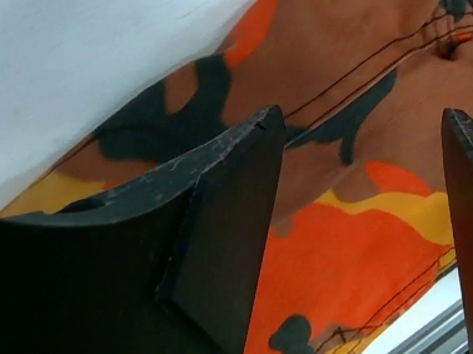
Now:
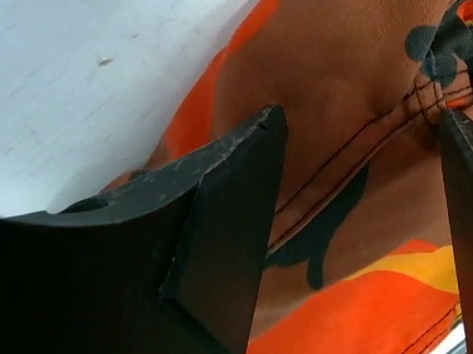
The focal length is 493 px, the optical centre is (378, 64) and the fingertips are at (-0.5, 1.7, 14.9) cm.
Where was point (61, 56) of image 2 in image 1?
out of view
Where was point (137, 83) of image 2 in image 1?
out of view
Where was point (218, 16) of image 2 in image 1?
out of view
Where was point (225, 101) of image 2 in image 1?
[286, 9]
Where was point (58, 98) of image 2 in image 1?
out of view
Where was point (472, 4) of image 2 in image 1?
out of view
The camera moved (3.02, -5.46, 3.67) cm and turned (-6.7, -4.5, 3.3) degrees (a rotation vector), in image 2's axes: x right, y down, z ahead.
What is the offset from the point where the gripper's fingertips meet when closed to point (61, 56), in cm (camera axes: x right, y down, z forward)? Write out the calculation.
Match in image 1: out of view, so can't triangulate
Depth by eye ≈ 14.5 cm
Right of the camera = (x - centre x) · depth / focal length = (61 - 378) · 14.5 / 493 = -9.3 cm
Down from the camera = (y - centre y) · depth / focal length = (56 - 64) · 14.5 / 493 = -0.2 cm
Offset = (right, down, depth) - fingertips = (-9.3, -0.2, 14.5) - (-0.5, 1.7, 14.9) = (-8.8, -1.9, -0.4) cm
Between the fingers? no
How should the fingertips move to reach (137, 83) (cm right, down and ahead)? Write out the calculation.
Match in image 1: out of view, so can't triangulate
Depth by eye ≈ 15.6 cm
Right of the camera = (x - centre x) · depth / focal length = (137 - 378) · 15.6 / 493 = -7.6 cm
Down from the camera = (y - centre y) · depth / focal length = (83 - 64) · 15.6 / 493 = 0.6 cm
Offset = (right, down, depth) - fingertips = (-7.6, 0.6, 15.6) - (-0.5, 1.7, 14.9) = (-7.1, -1.1, 0.7) cm
Between the fingers? no
